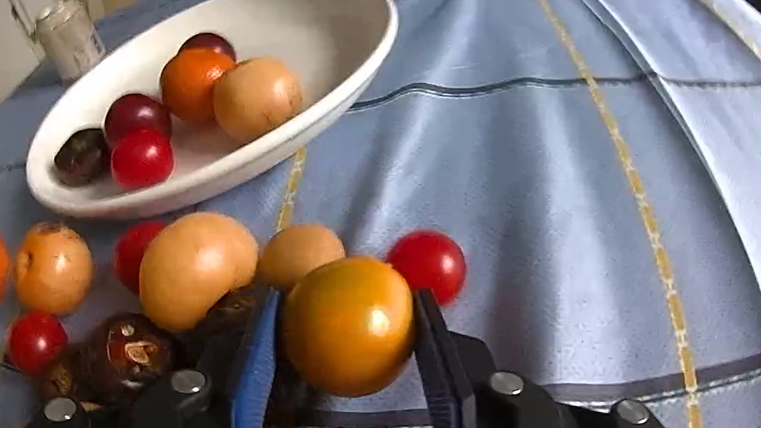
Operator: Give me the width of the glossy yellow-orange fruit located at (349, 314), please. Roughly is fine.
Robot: 3 centimeters, roughly.
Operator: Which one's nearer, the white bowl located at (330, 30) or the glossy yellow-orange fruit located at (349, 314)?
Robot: Should be the glossy yellow-orange fruit.
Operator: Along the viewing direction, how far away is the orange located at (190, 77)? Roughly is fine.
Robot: Roughly 22 centimeters from the viewpoint.
